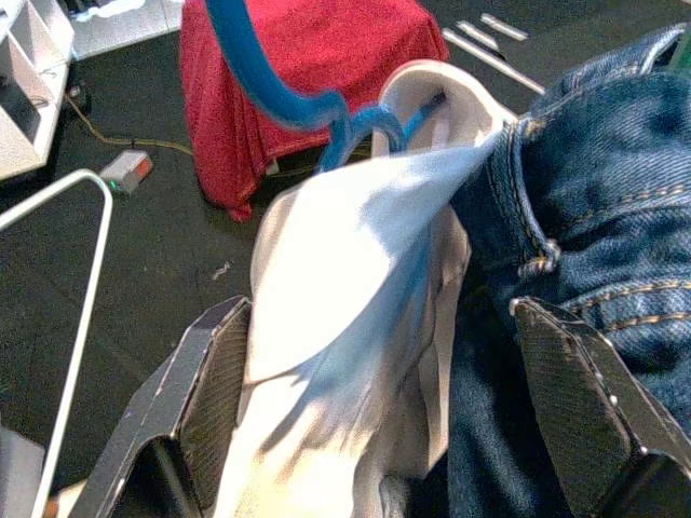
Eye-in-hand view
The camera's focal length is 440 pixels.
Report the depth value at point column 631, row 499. 7 cm
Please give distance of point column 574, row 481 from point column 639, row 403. 2 cm
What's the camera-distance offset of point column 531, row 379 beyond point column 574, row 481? 2 cm
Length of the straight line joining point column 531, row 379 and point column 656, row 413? 3 cm
